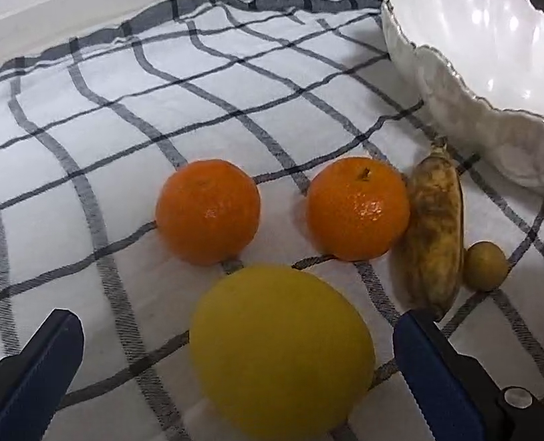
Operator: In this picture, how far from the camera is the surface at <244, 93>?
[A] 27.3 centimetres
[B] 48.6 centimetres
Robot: [A] 27.3 centimetres
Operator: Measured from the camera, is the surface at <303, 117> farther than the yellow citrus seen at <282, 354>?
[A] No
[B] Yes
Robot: [B] Yes
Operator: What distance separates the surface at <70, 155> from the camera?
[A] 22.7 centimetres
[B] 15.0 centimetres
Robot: [A] 22.7 centimetres
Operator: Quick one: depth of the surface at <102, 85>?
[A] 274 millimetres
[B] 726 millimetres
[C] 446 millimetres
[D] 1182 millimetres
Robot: [A] 274 millimetres
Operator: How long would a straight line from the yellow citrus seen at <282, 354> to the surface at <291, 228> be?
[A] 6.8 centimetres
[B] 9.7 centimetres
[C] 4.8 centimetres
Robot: [B] 9.7 centimetres
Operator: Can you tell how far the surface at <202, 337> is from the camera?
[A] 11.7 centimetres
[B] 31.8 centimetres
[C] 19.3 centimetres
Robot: [A] 11.7 centimetres
